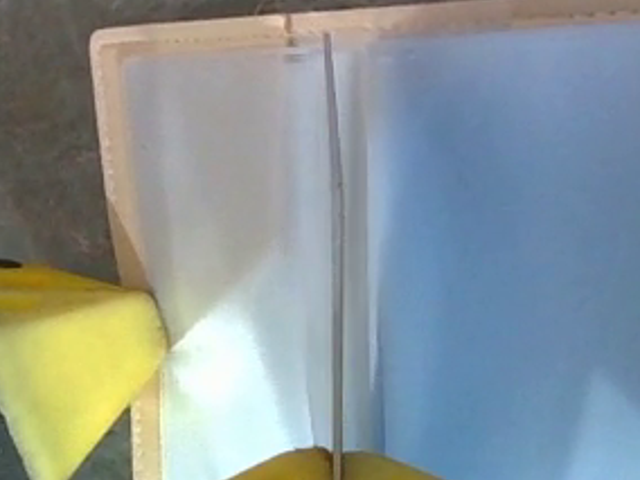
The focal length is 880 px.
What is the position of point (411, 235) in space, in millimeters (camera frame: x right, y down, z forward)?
(13, -1, 128)

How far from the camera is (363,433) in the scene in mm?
142

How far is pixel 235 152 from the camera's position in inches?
6.15

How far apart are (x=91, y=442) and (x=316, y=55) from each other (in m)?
0.09

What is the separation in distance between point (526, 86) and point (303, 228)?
0.05m

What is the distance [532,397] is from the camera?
0.12 metres

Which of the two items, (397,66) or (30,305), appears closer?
(397,66)

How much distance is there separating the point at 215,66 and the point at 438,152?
5.3 centimetres

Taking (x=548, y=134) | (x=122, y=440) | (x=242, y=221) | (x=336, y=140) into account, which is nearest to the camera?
(x=548, y=134)

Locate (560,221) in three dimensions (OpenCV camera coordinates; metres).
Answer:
(0.030, -0.002, 0.109)

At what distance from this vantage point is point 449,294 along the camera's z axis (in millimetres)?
124

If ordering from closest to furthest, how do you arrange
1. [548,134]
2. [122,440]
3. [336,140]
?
[548,134]
[336,140]
[122,440]

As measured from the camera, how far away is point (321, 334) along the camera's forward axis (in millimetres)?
146

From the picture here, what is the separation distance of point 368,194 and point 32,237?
132 mm

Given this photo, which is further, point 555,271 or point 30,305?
point 30,305

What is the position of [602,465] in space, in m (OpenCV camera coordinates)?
(0.035, 0.028, 0.110)

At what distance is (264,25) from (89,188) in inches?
3.09

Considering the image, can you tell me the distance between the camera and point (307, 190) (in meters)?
0.14

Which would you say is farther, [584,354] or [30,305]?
[30,305]

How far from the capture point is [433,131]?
0.12 m

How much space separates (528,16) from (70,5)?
129mm

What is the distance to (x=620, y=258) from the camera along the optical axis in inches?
4.08

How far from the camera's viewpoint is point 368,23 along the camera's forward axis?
13.6cm
